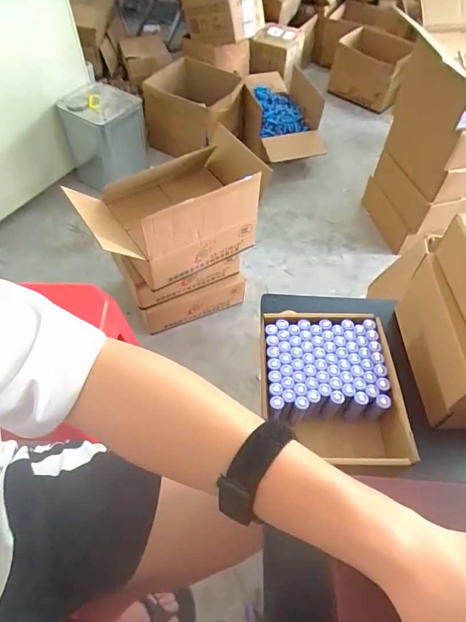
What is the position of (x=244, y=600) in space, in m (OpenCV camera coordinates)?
(0.026, 0.635, 0.884)

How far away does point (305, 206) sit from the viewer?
1697 mm

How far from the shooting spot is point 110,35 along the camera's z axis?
5.597 ft

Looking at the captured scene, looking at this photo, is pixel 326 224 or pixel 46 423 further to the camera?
pixel 326 224

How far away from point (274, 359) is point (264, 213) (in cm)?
121.7

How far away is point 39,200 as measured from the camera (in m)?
1.520

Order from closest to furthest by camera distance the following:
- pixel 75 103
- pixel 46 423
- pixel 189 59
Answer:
pixel 46 423 < pixel 75 103 < pixel 189 59

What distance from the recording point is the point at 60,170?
154.6 centimetres

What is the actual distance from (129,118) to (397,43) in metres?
1.424

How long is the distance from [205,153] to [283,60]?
2.991 feet

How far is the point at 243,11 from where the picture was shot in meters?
1.561

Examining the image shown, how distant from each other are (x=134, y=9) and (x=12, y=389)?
2.725m

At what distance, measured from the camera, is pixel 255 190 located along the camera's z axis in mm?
1018

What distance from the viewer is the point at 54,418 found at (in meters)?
0.292

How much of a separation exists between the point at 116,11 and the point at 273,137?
3.214 feet

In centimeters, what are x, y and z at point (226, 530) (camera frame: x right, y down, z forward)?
(-0.8, 27.4, 50.3)

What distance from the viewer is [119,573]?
1.470 ft

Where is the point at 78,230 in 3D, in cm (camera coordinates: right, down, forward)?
(-58.7, -30.5, 152.6)

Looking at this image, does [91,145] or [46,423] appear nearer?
[46,423]

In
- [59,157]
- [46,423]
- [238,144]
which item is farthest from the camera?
[59,157]

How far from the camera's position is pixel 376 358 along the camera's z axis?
431 mm

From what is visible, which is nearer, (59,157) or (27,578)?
(27,578)

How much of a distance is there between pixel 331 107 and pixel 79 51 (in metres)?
1.113
